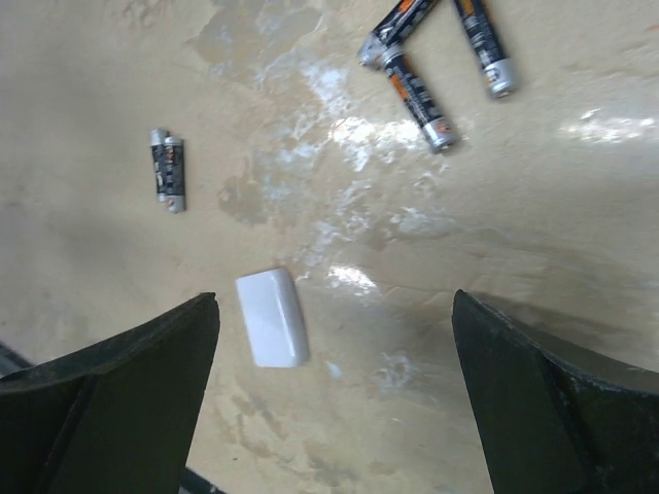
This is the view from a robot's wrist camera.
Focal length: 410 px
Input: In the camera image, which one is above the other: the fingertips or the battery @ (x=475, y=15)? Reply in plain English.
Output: In the camera image, the battery @ (x=475, y=15) is above the fingertips.
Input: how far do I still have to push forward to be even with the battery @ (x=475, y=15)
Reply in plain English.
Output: 2.4 in forward.
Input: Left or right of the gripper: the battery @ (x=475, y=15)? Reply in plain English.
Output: Going by the photo, right.
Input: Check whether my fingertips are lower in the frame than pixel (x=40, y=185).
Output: Yes.
